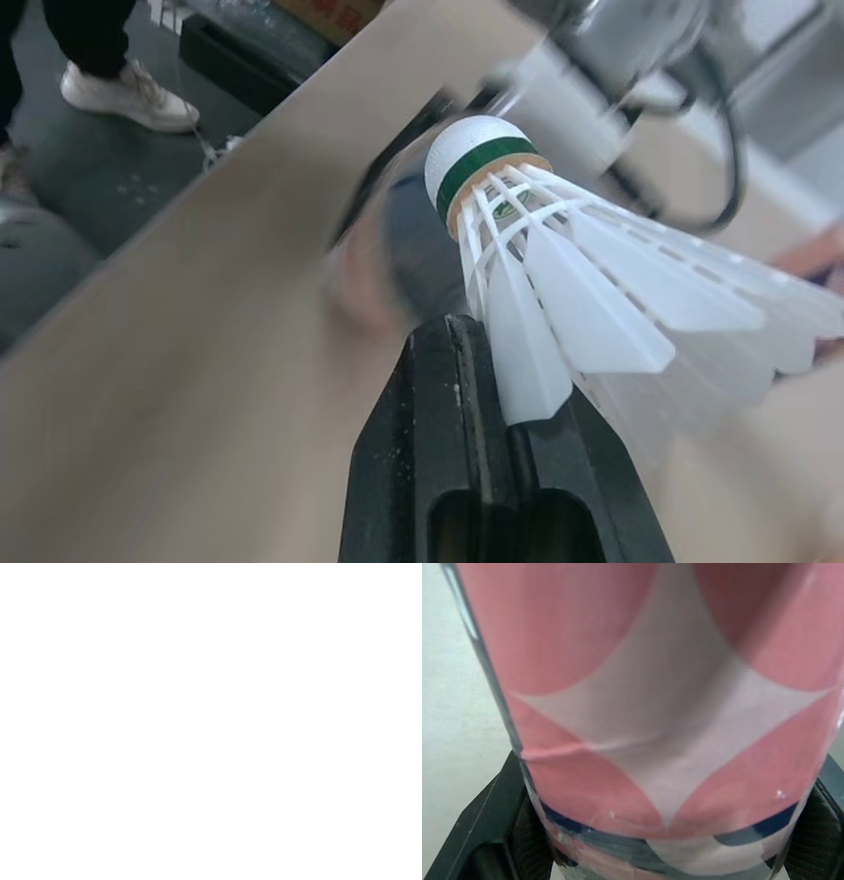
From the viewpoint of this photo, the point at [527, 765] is 56 mm away.
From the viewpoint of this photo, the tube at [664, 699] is 46 mm away.
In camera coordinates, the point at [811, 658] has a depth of 46 mm.
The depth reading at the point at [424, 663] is 120 mm.
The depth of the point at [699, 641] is 41 mm.
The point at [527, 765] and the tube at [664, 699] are 27 mm apart.
